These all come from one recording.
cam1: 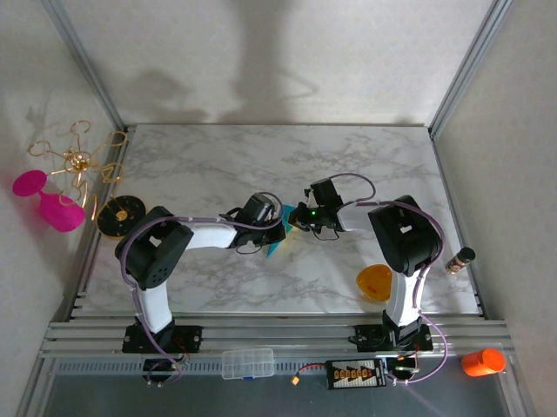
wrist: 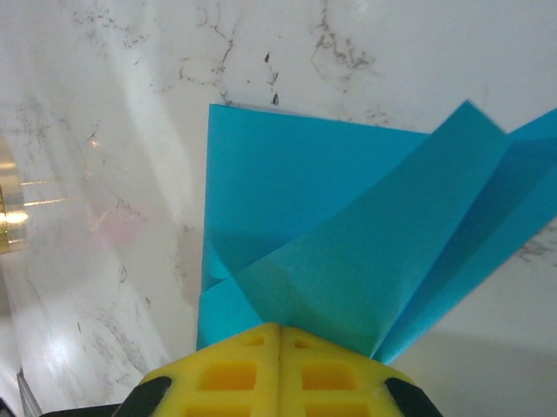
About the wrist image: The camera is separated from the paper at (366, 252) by 70 mm.
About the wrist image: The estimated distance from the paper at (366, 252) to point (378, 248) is 3 mm.
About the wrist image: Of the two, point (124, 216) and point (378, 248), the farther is point (124, 216).
